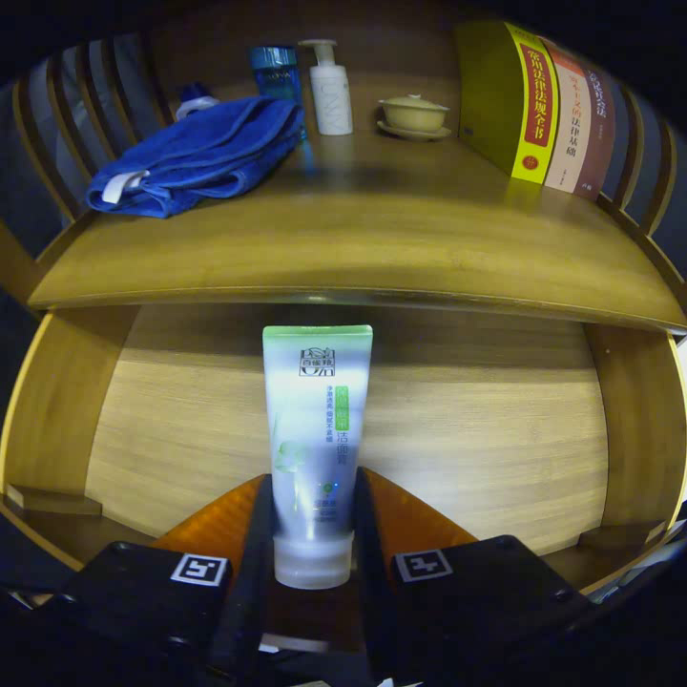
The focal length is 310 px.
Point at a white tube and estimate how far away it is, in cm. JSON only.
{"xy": [316, 356], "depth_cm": 11.4}
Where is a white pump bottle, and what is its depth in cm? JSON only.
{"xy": [332, 125], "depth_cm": 29.8}
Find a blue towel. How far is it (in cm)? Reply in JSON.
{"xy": [210, 156], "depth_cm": 17.6}
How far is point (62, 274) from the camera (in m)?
0.198
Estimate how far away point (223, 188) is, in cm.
19.8
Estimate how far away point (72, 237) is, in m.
0.226
